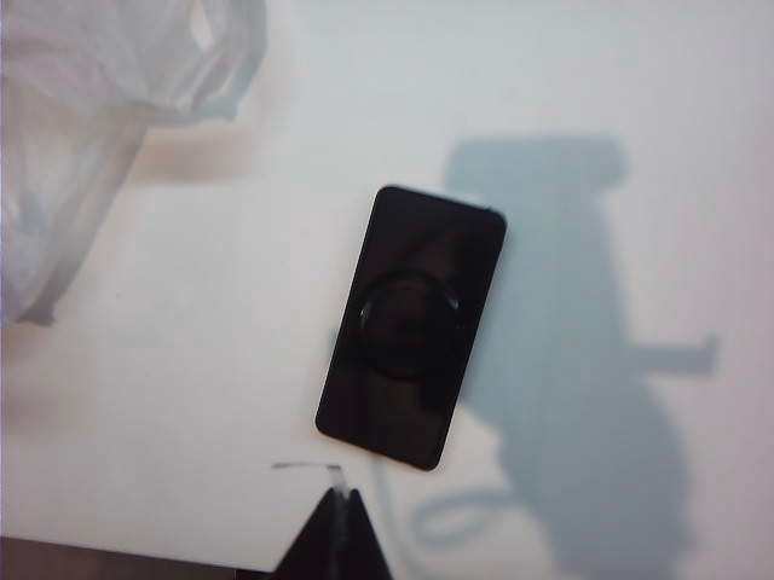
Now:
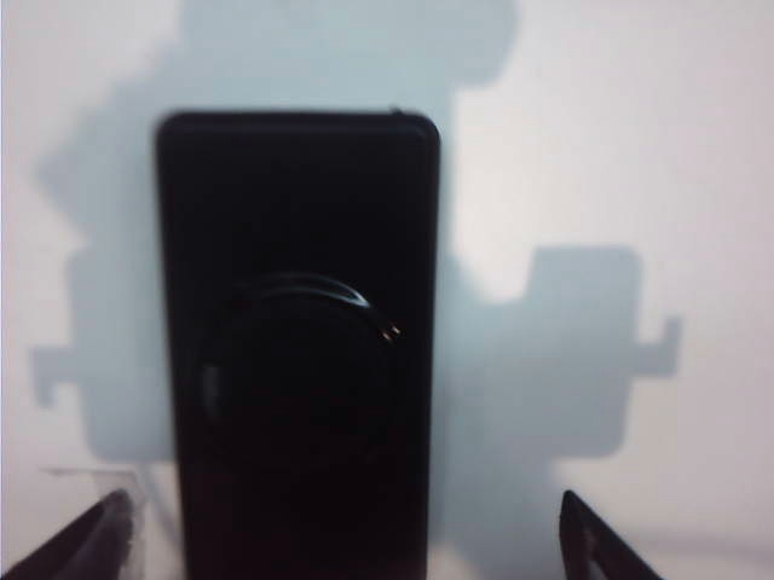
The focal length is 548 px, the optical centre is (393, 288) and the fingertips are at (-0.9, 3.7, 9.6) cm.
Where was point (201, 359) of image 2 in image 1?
[365, 298]
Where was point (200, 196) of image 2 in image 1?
[387, 223]
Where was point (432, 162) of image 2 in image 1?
[501, 235]
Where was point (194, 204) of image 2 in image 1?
[383, 226]
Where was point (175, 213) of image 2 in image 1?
[374, 228]
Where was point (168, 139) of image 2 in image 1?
[382, 196]
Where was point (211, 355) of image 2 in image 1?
[370, 297]
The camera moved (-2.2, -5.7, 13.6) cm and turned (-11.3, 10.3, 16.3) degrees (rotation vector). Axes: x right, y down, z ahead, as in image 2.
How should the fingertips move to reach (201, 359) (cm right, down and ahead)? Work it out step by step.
In image 1: (365, 298)
Lens distortion: small
Without the rotation = (365, 298) rotated by (11.3, -10.3, -16.3) degrees = (253, 211)
Shift in y = 211 - 359 = -148 px
Pixels from centre = 211 - 288 = -77 px
Depth = (focal length × move down - pixels from centre × move ahead) / shift = (548 × (-5.7) - (-77) × 13.6) / (-148) = (-3123.6 - (-1047.2)) / (-148) = -2076.4 / (-148) = 14.0 cm
Right of the camera = (x - centre x) × depth / focal length = (201 - 393) × 14.0 / 548 = -4.9 cm
Down from the camera = (y - centre y) × depth / focal length = (359 - 288) × 14.0 / 548 = 1.8 cm
From the fingertips = (right, down, depth) - fingertips = (-4.9, 1.8, 14.0) - (-0.9, 3.7, 9.6) = (-4.0, -1.9, 4.4) cm
Between the fingers? no
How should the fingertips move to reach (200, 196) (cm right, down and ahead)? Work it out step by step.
In image 1: (387, 223)
Lens distortion: small
Without the rotation = (387, 223) rotated by (11.3, -10.3, -16.3) degrees = (250, 127)
Shift in y = 127 - 196 = -69 px
Pixels from centre = 127 - 288 = -161 px
Depth = (focal length × move down - pixels from centre × move ahead) / shift = (548 × (-5.7) - (-161) × 13.6) / (-69) = (-3123.6 - (-2189.6)) / (-69) = -934 / (-69) = 13.5 cm
Right of the camera = (x - centre x) × depth / focal length = (200 - 393) × 13.5 / 548 = -4.8 cm
Down from the camera = (y - centre y) × depth / focal length = (196 - 288) × 13.5 / 548 = -2.3 cm
From the fingertips = (right, down, depth) - fingertips = (-4.8, -2.3, 13.5) - (-0.9, 3.7, 9.6) = (-3.9, -6.0, 3.9) cm
Between the fingers? no
